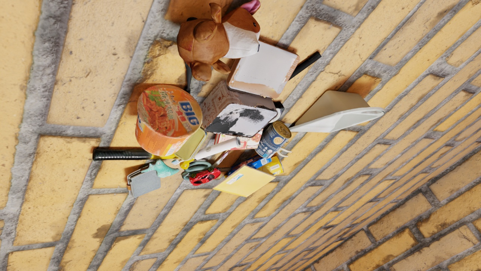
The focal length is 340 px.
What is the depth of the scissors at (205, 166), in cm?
117.7
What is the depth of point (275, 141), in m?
1.085
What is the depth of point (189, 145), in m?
0.904
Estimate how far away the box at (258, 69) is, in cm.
88.6
